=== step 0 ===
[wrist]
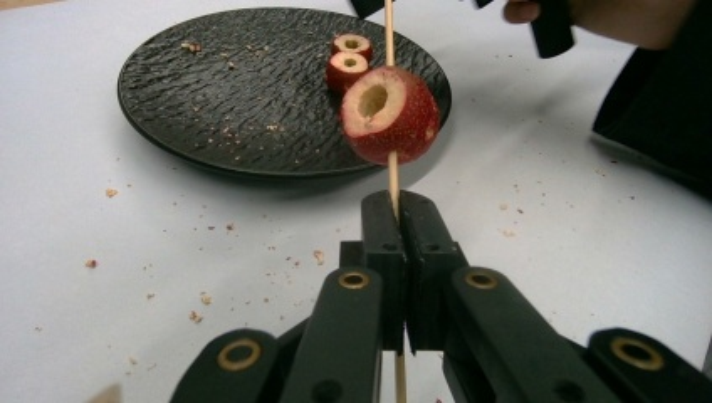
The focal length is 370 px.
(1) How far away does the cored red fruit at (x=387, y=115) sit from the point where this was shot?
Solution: 9.3 centimetres.
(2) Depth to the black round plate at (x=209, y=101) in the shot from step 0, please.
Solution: 22.5 centimetres.
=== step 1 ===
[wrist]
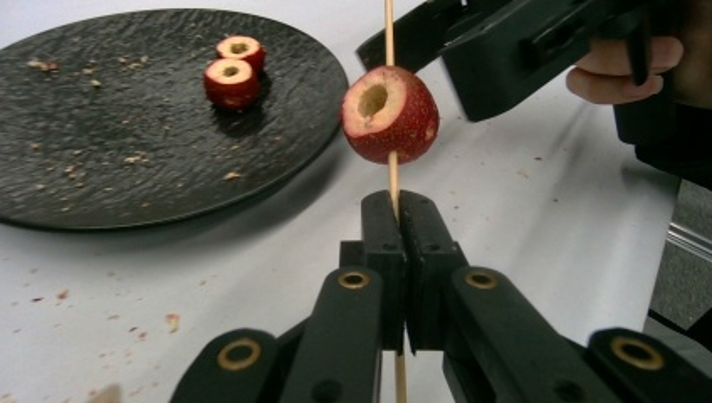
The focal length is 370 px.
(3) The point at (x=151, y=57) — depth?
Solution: 24.3 centimetres.
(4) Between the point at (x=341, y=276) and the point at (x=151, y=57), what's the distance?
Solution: 24.4 centimetres.
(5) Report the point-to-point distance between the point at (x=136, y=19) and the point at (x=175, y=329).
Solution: 23.2 centimetres.
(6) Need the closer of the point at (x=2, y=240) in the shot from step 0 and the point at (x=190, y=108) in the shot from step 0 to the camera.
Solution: The point at (x=2, y=240) in the shot from step 0.
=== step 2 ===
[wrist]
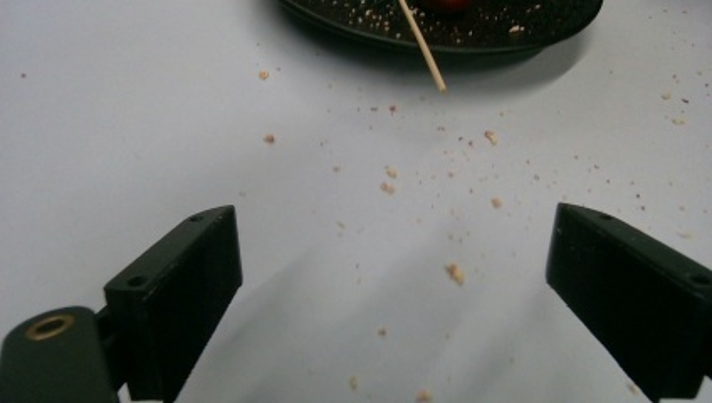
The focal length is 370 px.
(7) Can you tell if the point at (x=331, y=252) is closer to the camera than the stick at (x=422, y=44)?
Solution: Yes.
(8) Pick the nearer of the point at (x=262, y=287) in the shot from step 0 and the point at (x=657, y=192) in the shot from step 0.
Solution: The point at (x=262, y=287) in the shot from step 0.
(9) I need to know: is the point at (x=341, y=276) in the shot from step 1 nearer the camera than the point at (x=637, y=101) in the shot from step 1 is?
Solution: Yes.
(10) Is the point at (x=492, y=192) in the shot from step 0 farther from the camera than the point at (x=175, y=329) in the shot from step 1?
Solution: Yes.
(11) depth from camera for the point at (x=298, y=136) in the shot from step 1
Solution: 19.1 centimetres.
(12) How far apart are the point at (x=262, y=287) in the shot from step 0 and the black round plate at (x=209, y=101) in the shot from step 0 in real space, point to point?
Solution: 13.0 centimetres.
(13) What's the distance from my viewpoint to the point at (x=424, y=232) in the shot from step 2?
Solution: 13.6 centimetres.
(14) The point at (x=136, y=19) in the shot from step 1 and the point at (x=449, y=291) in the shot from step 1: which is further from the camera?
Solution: The point at (x=136, y=19) in the shot from step 1.
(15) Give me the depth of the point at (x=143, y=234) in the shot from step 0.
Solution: 16.9 centimetres.
